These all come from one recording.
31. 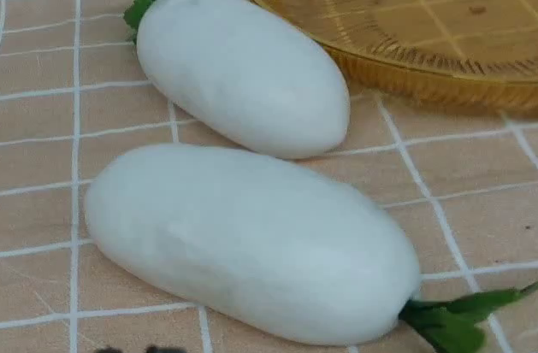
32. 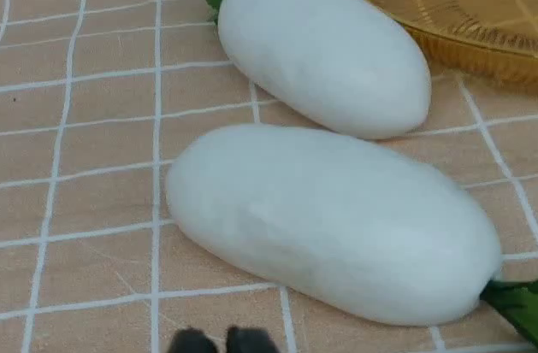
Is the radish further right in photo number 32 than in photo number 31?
Yes
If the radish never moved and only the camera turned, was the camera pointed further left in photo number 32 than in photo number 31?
Yes
